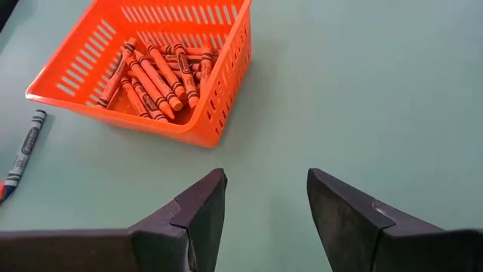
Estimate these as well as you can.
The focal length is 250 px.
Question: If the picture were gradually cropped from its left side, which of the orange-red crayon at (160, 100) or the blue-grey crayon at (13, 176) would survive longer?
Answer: The orange-red crayon.

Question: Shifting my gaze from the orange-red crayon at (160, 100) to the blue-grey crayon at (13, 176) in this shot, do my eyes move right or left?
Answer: Left.

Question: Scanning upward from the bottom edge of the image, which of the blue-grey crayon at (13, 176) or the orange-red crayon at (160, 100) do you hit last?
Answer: The orange-red crayon.

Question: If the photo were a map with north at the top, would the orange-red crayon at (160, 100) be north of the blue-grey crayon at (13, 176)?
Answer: Yes.

